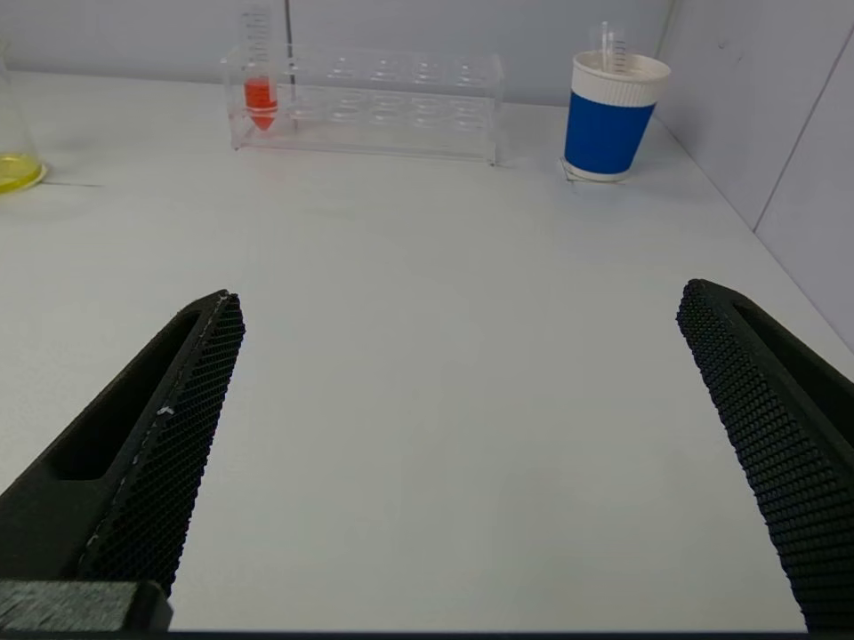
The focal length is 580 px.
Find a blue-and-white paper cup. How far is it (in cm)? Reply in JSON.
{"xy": [611, 96], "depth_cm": 44.9}
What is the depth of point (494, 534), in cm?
23.6
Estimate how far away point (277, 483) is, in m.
0.25
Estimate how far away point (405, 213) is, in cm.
44.0
